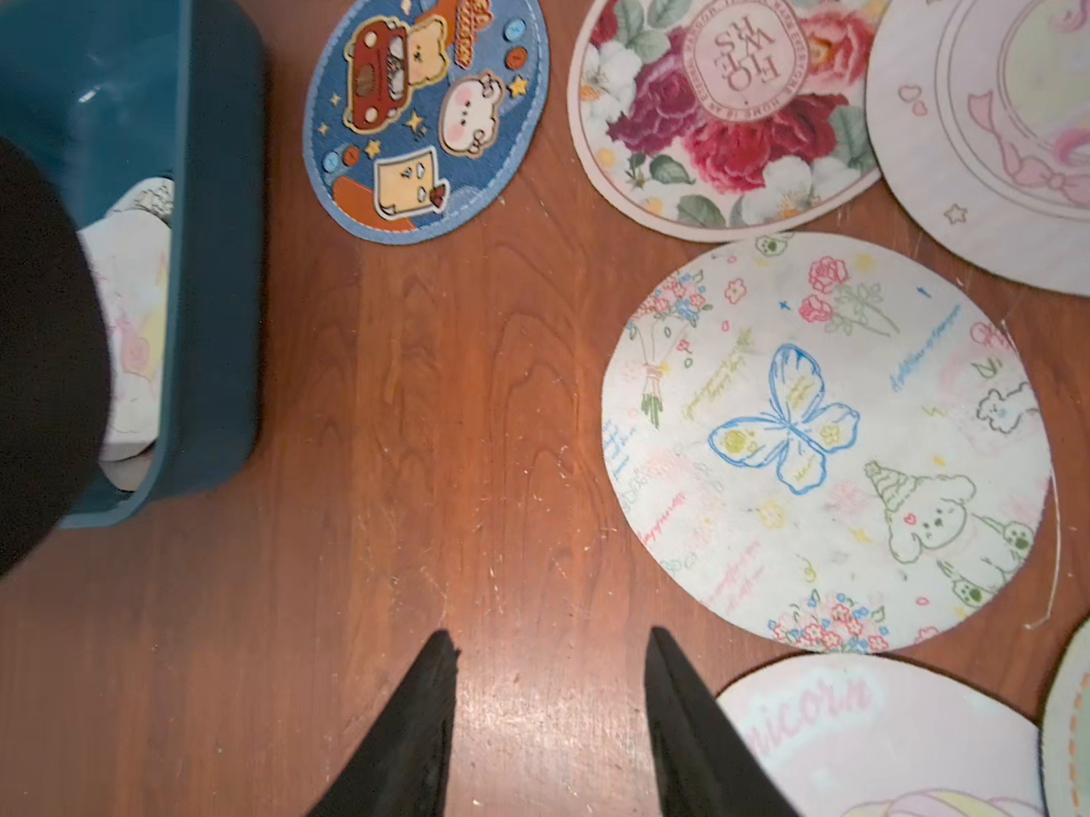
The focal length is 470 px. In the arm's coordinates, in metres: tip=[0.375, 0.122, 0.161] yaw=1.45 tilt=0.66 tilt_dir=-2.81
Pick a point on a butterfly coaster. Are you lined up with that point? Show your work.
Butterfly coaster: pixel (829, 455)
Spot straight below the gripper: (653, 539)
Gap right in the picture ≈ 0.079 m
Gap up in the picture ≈ 0.040 m
Picture right, in the arm's axes = (cos(yaw), sin(yaw)) = (cos(1.45), sin(1.45)) = (0.121, 0.993)
Picture up, in the arm's axes = (-sin(yaw), cos(yaw)) = (-0.993, 0.121)
Move = gap right × picture right + gap up × picture up = 0.079 × (0.121, 0.993) + 0.040 × (-0.993, 0.121) = (-0.030, 0.083) m
Goal = tip + move = (0.375, 0.122) + (-0.030, 0.083) = (0.345, 0.205) m
Distance to move = √((-0.030)² + 0.083²) = 0.088 m
Lined up (within 0.02 m)? 0.088 ≥ 0.02, so no
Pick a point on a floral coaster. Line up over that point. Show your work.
Floral coaster: pixel (718, 71)
Spot straight below the gripper: (653, 539)
Gap right in the picture ≈ 0.037 m
Gap up in the picture ≈ 0.221 m
Picture right, in the arm's axes = (cos(yaw), sin(yaw)) = (cos(1.45), sin(1.45)) = (0.121, 0.993)
Picture up, in the arm's axes = (-sin(yaw), cos(yaw)) = (-0.993, 0.121)
Move = gap right × picture right + gap up × picture up = 0.037 × (0.121, 0.993) + 0.221 × (-0.993, 0.121) = (-0.215, 0.063) m
Goal = tip + move = (0.375, 0.122) + (-0.215, 0.063) = (0.160, 0.185) m
Distance to move = √((-0.215)² + 0.063²) = 0.224 m
Lined up already (within 0.02 m)? 0.224 ≥ 0.02, so no
